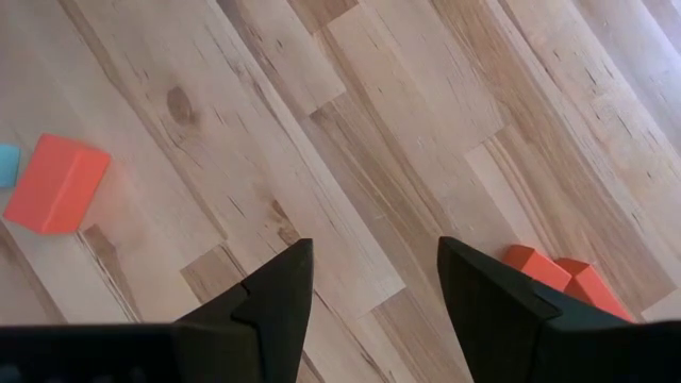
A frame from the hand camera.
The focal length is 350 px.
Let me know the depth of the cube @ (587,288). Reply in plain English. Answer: The cube @ (587,288) appears at a camera distance of 22.5 centimetres.
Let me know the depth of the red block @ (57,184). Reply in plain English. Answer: The red block @ (57,184) appears at a camera distance of 22.4 centimetres.
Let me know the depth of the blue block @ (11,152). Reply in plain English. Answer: The blue block @ (11,152) appears at a camera distance of 24.9 centimetres.
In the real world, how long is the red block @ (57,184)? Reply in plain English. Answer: The span of the red block @ (57,184) along its longest direction is 6.4 centimetres.
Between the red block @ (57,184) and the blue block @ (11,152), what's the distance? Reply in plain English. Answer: The blue block @ (11,152) lies at a distance from the red block @ (57,184) of about 6.5 centimetres.
